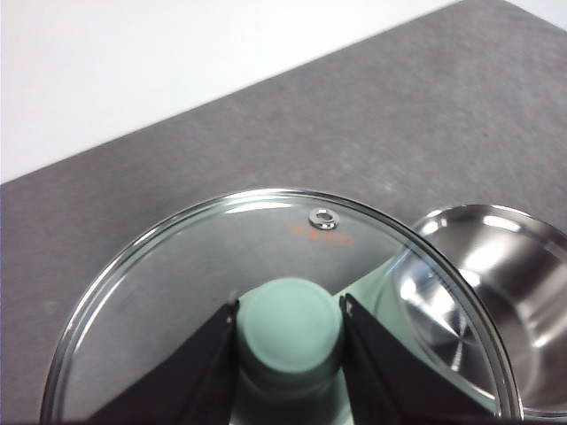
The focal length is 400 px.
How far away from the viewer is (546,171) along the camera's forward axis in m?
0.548

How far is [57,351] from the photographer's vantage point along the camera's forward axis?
0.456 feet

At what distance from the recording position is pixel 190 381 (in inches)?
3.09

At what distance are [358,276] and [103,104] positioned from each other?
18.51 inches

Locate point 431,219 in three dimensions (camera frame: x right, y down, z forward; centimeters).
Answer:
(11.0, 0.5, 31.6)

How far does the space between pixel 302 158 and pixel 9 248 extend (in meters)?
0.367

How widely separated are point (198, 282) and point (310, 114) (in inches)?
19.13

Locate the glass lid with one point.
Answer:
(177, 292)

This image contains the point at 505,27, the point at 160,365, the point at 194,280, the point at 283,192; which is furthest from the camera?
the point at 505,27

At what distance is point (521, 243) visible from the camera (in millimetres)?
341

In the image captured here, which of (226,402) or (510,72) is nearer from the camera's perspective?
(226,402)

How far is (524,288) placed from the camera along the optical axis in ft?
1.183

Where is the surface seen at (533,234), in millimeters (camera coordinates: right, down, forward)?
(199, 17, 331)

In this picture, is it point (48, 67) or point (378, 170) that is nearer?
point (48, 67)

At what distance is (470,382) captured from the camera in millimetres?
143

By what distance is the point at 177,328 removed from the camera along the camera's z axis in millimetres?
152

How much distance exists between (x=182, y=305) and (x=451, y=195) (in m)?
0.445

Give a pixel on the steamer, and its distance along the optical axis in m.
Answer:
[497,301], 0.373 m

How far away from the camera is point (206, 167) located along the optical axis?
0.540 m
